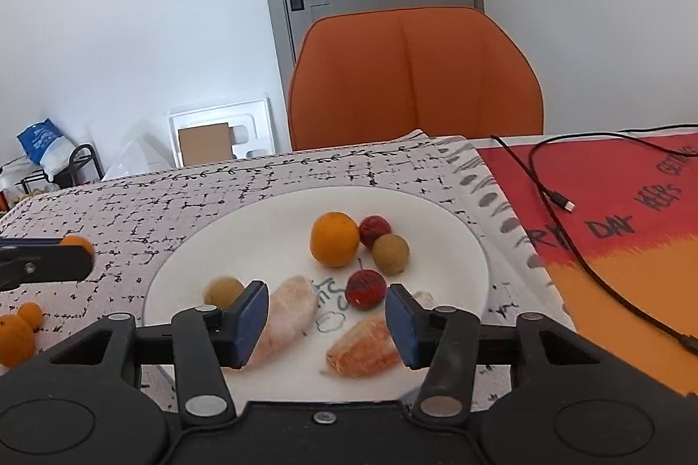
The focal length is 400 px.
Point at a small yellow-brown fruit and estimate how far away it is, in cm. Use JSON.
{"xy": [389, 251], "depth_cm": 25.8}
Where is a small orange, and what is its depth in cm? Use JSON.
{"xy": [335, 238], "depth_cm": 26.7}
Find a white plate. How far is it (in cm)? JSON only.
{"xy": [264, 238], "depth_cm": 30.1}
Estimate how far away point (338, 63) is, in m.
0.690
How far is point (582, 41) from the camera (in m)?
0.840
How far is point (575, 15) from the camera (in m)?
0.841
